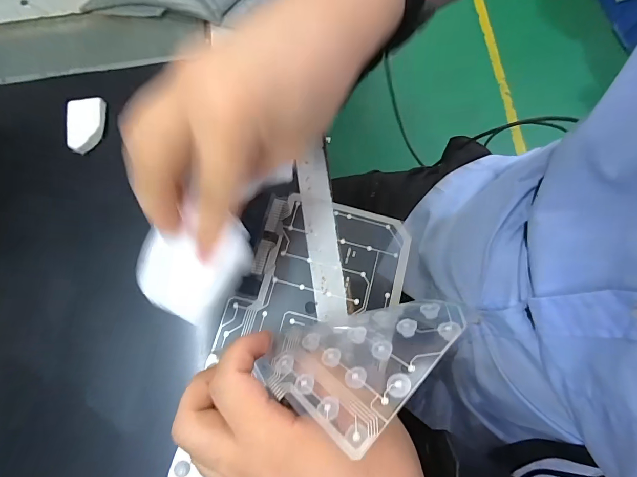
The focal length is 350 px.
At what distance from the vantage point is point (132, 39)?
28.8cm

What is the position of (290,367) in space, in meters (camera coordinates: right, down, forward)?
(-0.015, 0.069, 0.184)

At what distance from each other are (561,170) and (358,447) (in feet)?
0.69

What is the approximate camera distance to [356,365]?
17.1cm

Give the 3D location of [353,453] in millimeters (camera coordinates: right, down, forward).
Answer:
(14, 88, 141)

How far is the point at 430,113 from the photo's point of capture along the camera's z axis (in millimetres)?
1408

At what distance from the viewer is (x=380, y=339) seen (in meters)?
0.18

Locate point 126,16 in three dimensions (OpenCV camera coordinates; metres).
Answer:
(-0.164, -0.189, 0.294)

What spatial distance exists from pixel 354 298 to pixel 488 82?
4.653 ft

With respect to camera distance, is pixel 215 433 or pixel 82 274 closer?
pixel 215 433

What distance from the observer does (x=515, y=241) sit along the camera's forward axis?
1.019 ft

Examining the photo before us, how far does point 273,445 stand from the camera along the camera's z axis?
0.520 feet

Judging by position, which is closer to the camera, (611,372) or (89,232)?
(611,372)

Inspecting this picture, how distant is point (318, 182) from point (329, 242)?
0.150 ft

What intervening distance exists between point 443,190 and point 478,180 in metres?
0.04

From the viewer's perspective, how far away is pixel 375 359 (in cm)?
16.9

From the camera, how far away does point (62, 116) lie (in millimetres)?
260

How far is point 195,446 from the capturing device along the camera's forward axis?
17.0cm

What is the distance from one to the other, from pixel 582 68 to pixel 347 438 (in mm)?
1665

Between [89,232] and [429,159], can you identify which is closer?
[89,232]

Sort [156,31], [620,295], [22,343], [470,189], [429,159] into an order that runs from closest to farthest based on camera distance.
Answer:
[620,295] → [22,343] → [156,31] → [470,189] → [429,159]

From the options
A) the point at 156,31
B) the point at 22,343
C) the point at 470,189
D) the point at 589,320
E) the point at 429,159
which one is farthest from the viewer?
the point at 429,159

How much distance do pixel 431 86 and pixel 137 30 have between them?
4.211 feet
